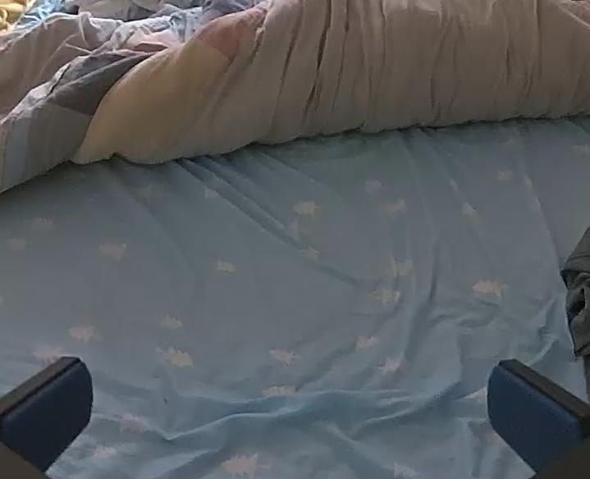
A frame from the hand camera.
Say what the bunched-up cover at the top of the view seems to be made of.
It seems to be made of soft fabric.
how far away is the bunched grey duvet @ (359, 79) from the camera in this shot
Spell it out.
Eighty-six centimetres
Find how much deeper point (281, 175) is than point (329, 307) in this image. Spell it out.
Seventeen centimetres
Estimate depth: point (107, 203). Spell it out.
Eighty-five centimetres
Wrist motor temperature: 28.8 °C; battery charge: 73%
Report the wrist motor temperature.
The wrist motor temperature is 28.8 °C.
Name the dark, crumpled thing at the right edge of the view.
A piece of dark grey cloth
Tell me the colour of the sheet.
The sheet is light blue with small pale shapes on it.
